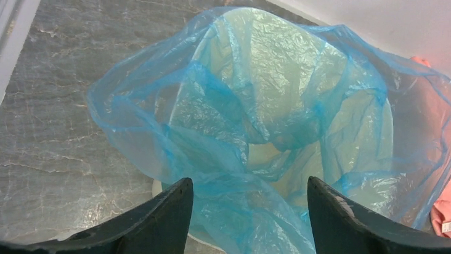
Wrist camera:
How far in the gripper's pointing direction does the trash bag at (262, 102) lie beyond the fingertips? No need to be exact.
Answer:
12 cm.
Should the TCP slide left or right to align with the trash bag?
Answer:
Right.
